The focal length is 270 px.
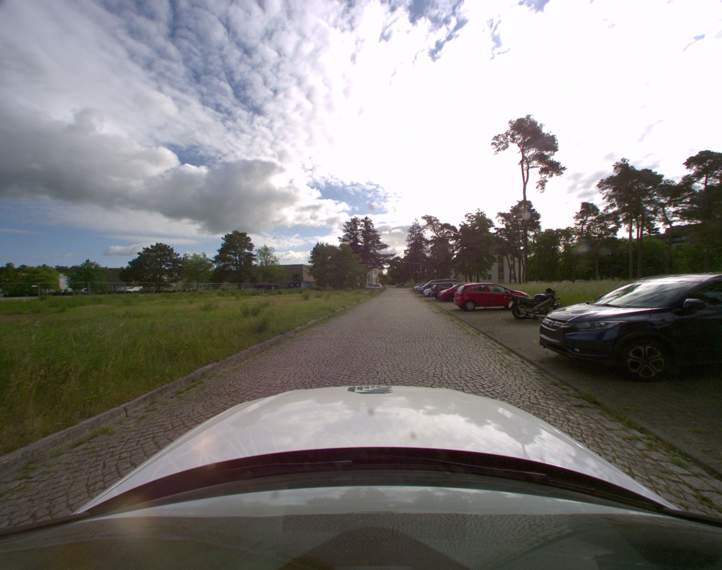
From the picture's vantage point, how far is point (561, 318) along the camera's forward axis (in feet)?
15.7

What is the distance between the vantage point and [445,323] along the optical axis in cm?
983

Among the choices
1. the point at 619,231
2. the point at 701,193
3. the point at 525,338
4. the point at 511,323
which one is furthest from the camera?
the point at 619,231

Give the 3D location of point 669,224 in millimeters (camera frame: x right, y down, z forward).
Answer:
(49540, -9553, 44083)

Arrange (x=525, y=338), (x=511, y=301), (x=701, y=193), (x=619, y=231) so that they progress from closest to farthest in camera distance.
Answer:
1. (x=525, y=338)
2. (x=511, y=301)
3. (x=701, y=193)
4. (x=619, y=231)

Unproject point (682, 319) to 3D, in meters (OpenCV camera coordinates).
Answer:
(4.74, 0.54, 4.05)

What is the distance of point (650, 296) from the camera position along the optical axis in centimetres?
480

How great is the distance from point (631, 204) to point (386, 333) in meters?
53.3

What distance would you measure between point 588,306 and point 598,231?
83.7 metres

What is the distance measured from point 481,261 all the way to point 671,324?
214 ft

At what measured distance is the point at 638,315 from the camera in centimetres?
419

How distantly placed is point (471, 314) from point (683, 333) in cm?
909

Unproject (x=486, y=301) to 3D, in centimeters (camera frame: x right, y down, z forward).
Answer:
(637, 94, 1426)

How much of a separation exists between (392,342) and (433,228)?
70903 millimetres

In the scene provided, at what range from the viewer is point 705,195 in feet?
138

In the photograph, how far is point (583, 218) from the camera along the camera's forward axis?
2765 inches

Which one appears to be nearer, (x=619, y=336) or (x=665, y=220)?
(x=619, y=336)

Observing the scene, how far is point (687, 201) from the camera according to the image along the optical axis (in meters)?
49.7

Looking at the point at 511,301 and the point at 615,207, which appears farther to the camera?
the point at 615,207

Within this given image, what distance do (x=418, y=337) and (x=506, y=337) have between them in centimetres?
237

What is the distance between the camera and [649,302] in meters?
4.52

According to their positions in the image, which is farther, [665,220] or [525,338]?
[665,220]

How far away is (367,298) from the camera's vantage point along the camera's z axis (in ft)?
98.6
